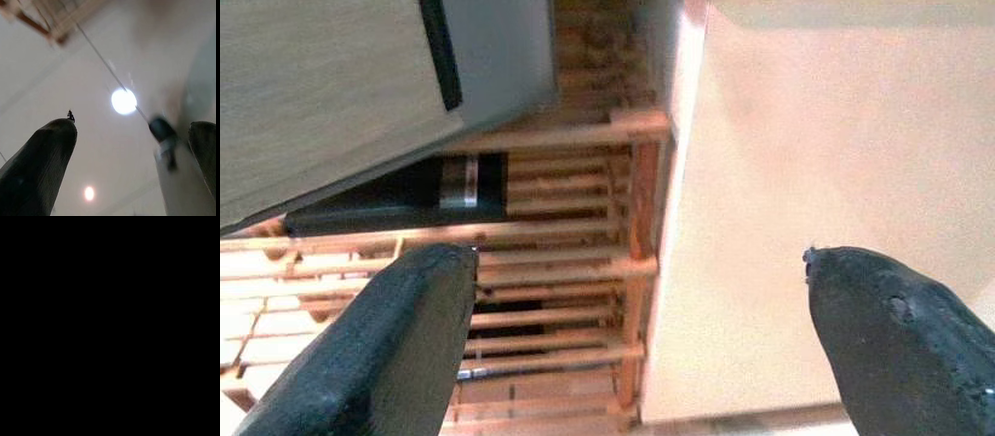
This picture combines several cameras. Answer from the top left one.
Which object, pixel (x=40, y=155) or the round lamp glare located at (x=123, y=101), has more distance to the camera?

the round lamp glare located at (x=123, y=101)

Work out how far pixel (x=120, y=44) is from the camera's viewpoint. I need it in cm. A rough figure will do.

66 centimetres or so.

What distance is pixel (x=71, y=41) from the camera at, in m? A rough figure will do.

Depth: 0.69 metres.

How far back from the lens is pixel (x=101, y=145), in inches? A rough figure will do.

28 inches from the camera.

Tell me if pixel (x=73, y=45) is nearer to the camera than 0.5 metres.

no

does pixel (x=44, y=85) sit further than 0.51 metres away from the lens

yes

